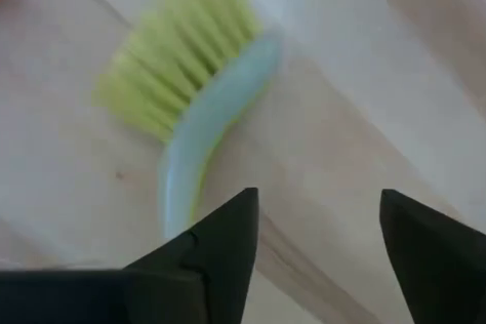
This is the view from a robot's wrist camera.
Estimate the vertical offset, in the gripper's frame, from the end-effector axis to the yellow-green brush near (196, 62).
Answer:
Up by 0.038 m
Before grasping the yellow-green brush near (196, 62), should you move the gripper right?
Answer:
No
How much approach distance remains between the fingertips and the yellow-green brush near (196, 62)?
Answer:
About 0.055 m
